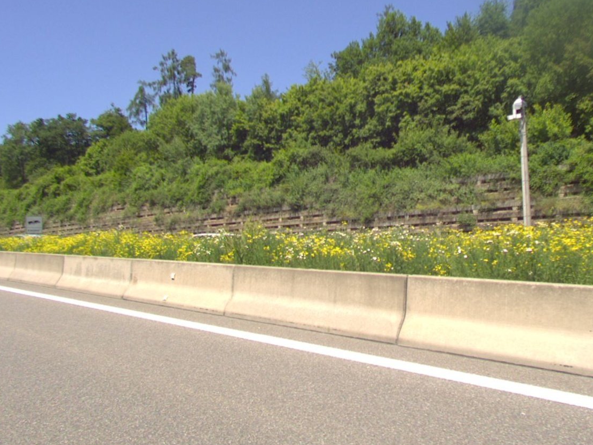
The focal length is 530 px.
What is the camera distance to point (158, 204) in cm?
5639

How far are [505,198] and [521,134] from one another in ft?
13.8

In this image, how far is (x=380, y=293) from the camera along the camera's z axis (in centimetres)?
686

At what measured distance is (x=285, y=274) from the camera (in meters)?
8.13

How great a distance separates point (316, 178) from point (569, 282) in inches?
1391

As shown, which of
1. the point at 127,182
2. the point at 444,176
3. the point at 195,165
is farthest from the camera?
the point at 127,182

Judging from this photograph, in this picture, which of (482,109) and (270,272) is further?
(482,109)

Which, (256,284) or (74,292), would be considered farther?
(74,292)

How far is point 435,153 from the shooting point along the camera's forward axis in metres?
33.2

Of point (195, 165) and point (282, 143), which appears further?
point (195, 165)

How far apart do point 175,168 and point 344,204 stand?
23.9m

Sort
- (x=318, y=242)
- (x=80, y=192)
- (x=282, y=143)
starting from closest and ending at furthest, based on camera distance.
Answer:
(x=318, y=242)
(x=282, y=143)
(x=80, y=192)

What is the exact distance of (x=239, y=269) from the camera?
8.96 m

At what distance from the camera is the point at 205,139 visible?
191ft

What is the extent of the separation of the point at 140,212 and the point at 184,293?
169 ft

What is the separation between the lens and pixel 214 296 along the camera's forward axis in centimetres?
932

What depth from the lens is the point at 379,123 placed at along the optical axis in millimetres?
42002

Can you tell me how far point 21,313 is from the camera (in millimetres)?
10089

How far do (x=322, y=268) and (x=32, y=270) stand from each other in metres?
10.7

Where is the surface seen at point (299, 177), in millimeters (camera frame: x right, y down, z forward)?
(285, -3485, 42603)

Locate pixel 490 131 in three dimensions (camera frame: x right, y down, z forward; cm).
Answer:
(1375, -624, 3667)

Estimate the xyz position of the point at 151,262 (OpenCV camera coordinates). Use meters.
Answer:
(-3.28, 0.87, 12.40)

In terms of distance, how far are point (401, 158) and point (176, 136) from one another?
32854mm
